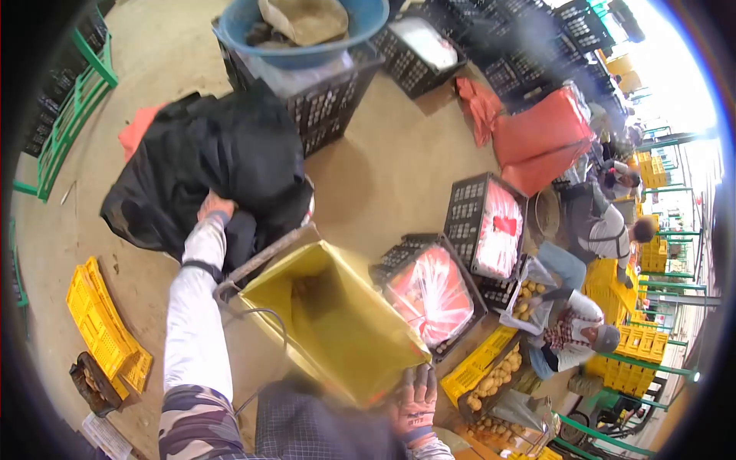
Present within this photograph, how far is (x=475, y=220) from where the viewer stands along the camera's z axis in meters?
1.035

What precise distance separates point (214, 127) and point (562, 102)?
5.109 feet

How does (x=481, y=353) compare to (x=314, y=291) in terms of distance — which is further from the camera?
(x=481, y=353)

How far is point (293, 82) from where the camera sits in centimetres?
47.7

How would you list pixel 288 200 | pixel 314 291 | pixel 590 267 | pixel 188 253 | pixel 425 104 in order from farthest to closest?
pixel 590 267
pixel 425 104
pixel 314 291
pixel 288 200
pixel 188 253

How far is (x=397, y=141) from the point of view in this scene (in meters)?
1.174

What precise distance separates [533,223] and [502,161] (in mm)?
551

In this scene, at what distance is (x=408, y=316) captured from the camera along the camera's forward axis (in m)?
0.901

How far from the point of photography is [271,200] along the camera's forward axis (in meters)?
0.490

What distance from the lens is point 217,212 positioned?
42.8cm

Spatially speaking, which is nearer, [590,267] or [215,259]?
[215,259]

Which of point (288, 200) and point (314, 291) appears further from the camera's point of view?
point (314, 291)

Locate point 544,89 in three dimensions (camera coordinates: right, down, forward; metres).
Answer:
(1.342, -1.137, 1.204)

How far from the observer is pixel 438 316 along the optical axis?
3.066ft

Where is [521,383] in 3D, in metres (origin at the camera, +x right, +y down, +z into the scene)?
(1.235, 1.228, 1.378)

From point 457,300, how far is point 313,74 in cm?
98.2

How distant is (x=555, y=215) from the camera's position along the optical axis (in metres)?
1.462

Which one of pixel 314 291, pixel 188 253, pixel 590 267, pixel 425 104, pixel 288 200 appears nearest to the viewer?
pixel 188 253

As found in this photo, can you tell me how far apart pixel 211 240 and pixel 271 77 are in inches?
17.04

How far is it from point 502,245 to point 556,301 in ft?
2.505

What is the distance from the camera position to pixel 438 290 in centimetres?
92.2

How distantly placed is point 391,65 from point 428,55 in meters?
0.243

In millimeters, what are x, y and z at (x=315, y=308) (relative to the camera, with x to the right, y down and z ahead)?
(-212, 271, 826)
